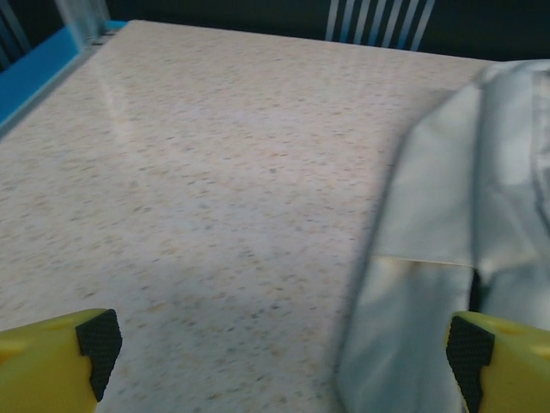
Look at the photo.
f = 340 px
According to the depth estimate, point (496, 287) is 0.149m from the camera.
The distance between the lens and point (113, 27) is 0.436m.
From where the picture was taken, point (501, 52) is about 0.418m away.
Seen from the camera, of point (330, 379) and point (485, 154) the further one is point (485, 154).
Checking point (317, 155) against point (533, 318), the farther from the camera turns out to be point (317, 155).
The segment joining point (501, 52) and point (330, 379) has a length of 0.458m.
